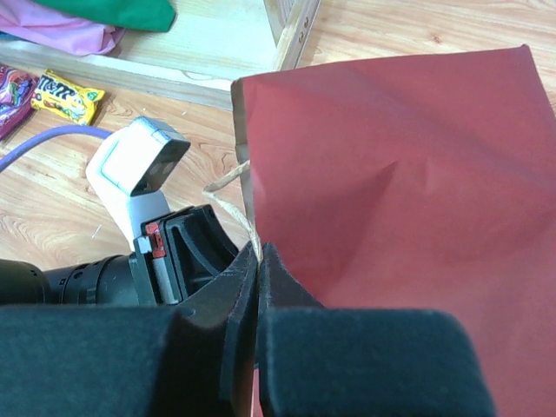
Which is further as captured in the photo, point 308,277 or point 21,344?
point 308,277

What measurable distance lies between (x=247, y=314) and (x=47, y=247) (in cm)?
49.6

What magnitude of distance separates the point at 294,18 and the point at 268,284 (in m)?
0.407

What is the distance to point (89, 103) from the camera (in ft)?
1.600

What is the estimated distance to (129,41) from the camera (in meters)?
0.517

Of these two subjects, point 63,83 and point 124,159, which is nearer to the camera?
point 124,159

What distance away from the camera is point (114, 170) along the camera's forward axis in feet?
0.648

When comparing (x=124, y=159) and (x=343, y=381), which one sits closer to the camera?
(x=343, y=381)

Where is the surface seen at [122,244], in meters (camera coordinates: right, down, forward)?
(-0.200, 0.050, 0.441)

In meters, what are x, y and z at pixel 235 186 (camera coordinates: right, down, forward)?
(-0.050, -0.025, 0.429)

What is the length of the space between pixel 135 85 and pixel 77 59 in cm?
8.2

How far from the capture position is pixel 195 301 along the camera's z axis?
0.082 m

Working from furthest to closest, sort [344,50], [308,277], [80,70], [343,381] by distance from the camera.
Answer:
[80,70] > [344,50] > [308,277] > [343,381]

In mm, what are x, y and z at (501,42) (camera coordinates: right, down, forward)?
(277, -201, 410)

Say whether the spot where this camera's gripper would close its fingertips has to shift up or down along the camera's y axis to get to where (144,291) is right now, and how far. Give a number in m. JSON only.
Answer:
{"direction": "down", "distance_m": 0.030}

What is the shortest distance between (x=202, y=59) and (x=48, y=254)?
348mm

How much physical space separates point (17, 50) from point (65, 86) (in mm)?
89

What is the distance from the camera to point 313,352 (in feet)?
0.100

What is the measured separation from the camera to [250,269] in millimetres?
107

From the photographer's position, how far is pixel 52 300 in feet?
0.688

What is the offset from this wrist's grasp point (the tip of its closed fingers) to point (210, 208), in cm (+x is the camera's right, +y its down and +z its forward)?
(-3.9, -1.8, 8.7)

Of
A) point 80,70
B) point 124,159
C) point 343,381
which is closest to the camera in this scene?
point 343,381

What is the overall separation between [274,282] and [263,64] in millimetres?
424

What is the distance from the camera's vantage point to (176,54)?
49.6cm

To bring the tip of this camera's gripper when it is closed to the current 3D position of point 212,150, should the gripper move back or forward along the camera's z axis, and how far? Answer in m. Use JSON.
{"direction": "forward", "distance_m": 0.300}

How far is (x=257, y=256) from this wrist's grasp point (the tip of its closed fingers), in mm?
26

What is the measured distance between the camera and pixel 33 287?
0.633ft
